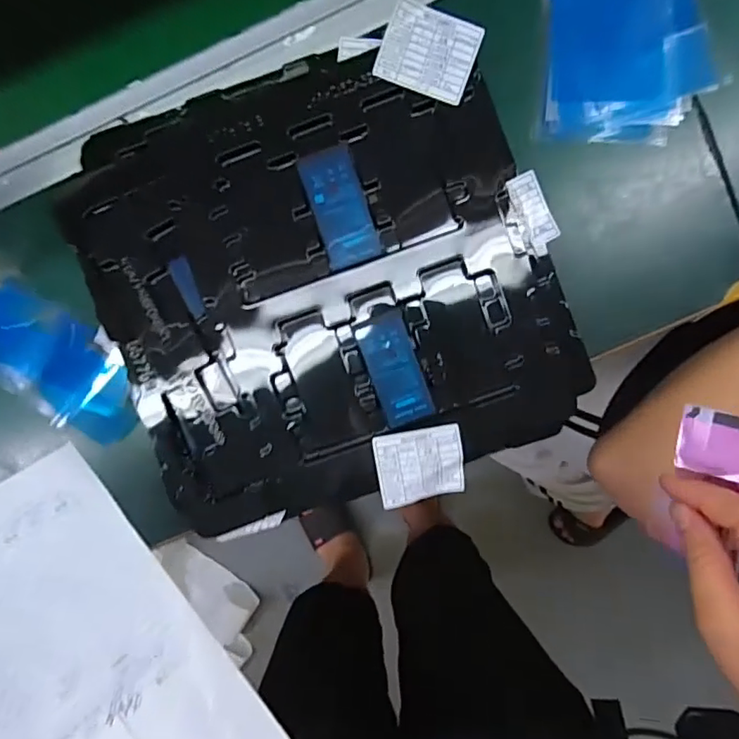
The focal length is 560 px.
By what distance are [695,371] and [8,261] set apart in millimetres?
546

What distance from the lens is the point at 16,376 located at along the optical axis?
1.432ft

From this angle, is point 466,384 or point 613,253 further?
point 613,253

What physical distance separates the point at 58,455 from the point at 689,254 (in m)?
0.465

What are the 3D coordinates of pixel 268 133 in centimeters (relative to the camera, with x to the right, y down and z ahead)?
(-6.7, -15.7, 37.4)

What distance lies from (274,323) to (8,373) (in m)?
0.223

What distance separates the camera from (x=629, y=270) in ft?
1.508

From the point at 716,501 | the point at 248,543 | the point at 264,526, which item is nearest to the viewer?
the point at 716,501

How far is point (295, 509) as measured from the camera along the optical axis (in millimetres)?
425

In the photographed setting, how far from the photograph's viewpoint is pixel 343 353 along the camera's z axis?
15.45 inches

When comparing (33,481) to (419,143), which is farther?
(419,143)

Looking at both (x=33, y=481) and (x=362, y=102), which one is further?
(x=362, y=102)

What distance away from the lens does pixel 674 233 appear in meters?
0.442

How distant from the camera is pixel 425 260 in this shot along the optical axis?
38.2 cm

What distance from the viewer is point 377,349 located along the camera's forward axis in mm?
390

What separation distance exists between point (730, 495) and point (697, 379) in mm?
190

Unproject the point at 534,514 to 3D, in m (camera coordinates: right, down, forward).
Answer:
(0.346, 0.305, 1.177)

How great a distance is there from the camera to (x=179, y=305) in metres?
0.398

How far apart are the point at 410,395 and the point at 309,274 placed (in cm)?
11.0

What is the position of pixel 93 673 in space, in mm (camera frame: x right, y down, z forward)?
(-144, 158, 293)

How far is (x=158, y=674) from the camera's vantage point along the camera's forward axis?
304mm

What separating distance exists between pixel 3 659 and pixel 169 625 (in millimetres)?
78

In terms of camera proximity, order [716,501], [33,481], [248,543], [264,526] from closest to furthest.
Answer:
[716,501] → [33,481] → [264,526] → [248,543]
